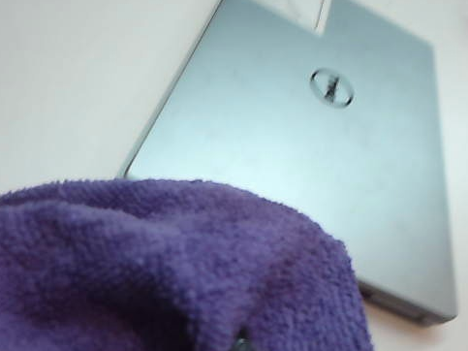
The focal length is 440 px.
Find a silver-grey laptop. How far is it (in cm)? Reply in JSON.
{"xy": [300, 105], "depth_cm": 33.7}
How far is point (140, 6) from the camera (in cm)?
35.8
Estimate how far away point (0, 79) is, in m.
0.27
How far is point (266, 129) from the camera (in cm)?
30.7
